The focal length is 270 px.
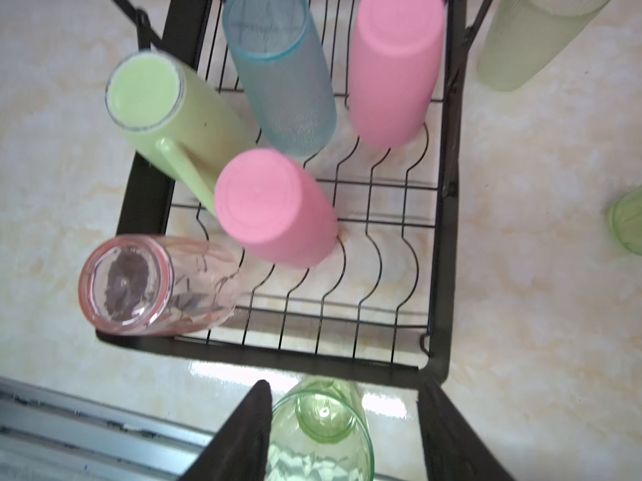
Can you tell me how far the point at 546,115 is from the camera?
0.906ft

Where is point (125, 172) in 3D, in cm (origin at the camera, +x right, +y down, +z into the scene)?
(-23.1, -7.6, 34.1)

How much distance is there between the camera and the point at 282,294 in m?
0.287

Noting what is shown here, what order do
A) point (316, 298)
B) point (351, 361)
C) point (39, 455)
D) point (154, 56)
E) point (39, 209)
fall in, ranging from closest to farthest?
1. point (154, 56)
2. point (351, 361)
3. point (316, 298)
4. point (39, 455)
5. point (39, 209)

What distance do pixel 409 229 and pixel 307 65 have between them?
0.160 metres

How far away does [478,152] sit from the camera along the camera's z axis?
28.1 centimetres

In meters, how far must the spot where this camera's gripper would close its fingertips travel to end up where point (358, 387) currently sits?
0.194

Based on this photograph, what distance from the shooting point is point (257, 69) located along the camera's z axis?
7.21 inches

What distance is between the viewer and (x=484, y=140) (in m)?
0.282

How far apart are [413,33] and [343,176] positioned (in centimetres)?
13.0

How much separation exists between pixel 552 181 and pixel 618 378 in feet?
0.618

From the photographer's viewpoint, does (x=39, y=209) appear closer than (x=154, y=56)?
No

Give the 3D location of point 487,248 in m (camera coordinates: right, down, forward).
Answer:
(0.173, 0.008, 0.266)

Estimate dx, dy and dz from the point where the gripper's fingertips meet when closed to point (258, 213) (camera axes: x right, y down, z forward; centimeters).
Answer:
(-4.5, -6.6, 7.6)

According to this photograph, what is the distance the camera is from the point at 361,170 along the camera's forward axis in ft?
0.908

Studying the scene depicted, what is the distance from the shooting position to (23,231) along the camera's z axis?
0.348 metres

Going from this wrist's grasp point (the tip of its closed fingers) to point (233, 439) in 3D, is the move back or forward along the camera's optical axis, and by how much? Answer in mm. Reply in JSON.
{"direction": "back", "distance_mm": 25}

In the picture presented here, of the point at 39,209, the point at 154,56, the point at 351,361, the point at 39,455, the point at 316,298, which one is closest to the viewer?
the point at 154,56

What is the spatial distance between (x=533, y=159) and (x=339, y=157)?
209 millimetres

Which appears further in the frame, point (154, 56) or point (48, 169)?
point (48, 169)

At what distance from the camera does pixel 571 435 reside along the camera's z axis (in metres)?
0.231

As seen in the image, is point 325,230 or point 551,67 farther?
point 551,67

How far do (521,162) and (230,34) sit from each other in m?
0.293

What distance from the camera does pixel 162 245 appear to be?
19.9cm

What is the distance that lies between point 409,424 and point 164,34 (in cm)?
42.3

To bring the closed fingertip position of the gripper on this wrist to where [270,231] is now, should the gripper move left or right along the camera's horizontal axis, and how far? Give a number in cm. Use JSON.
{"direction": "left", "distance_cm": 3.7}

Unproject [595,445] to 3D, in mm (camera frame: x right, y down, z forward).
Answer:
(255, 178, 227)
